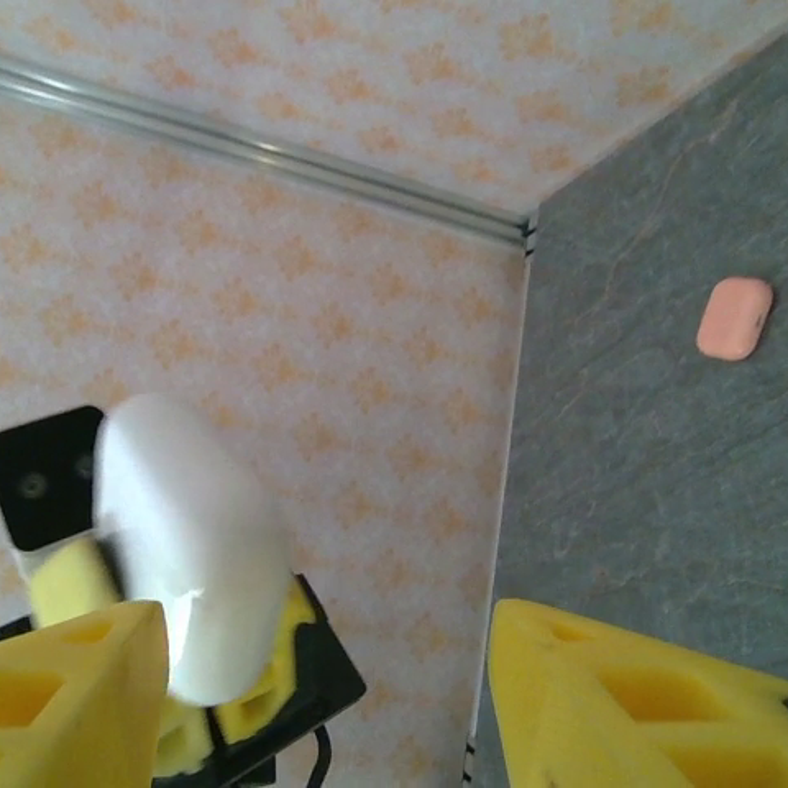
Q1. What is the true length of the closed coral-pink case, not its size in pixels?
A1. I'd put the closed coral-pink case at 2.4 in.

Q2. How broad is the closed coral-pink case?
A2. I'd say 1.7 in.

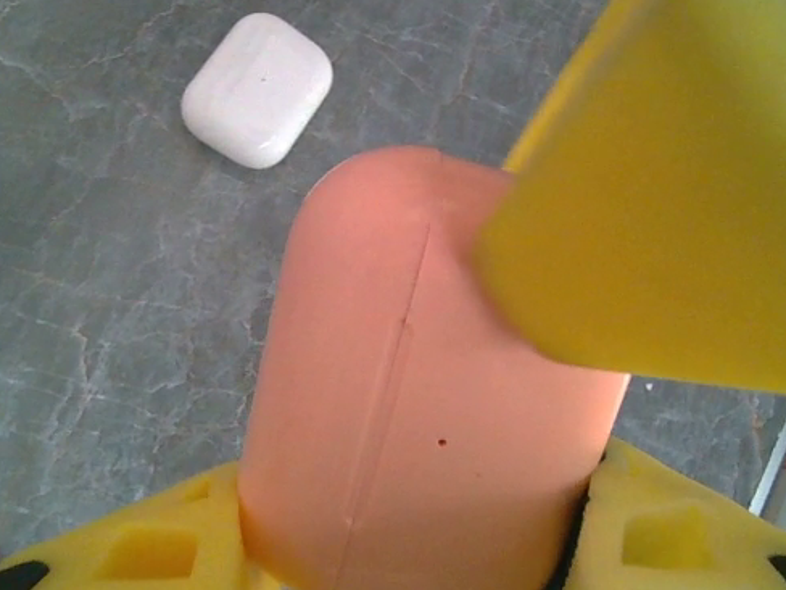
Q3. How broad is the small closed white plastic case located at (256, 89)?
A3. I'd say 1.7 in.

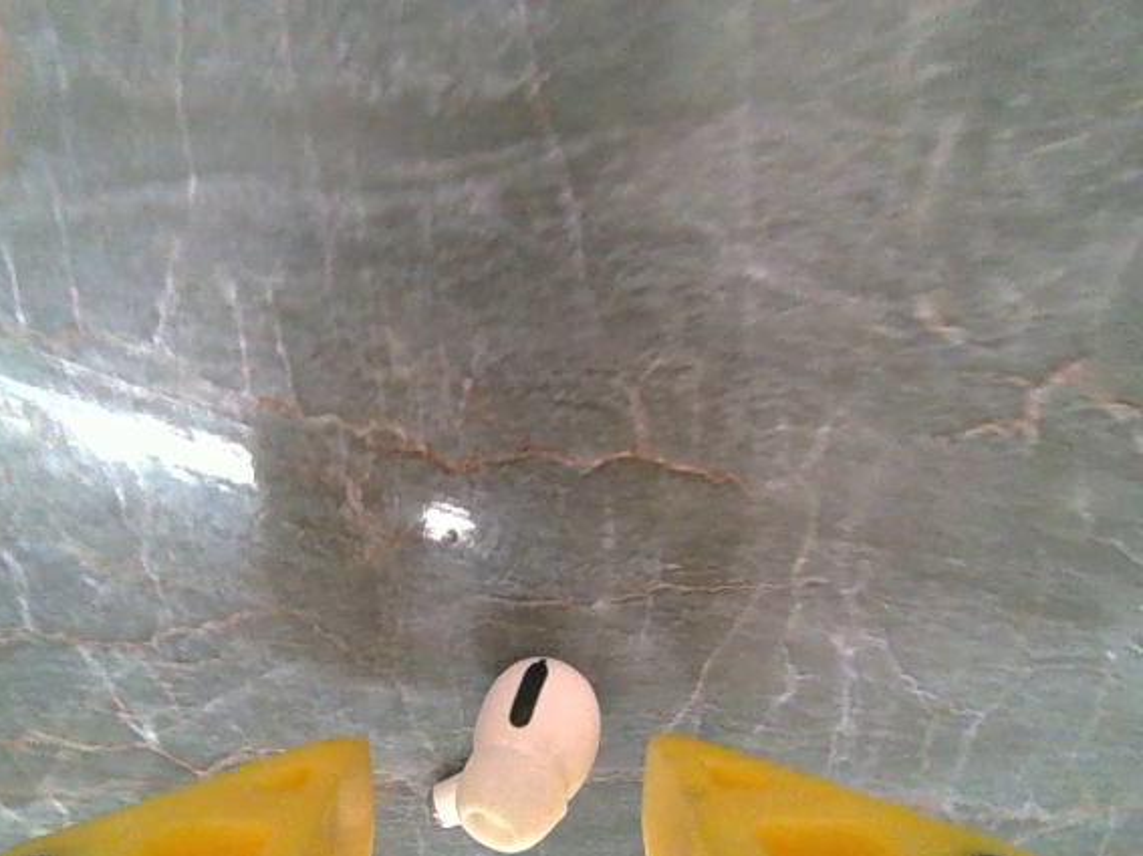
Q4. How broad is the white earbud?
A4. I'd say 0.6 in.

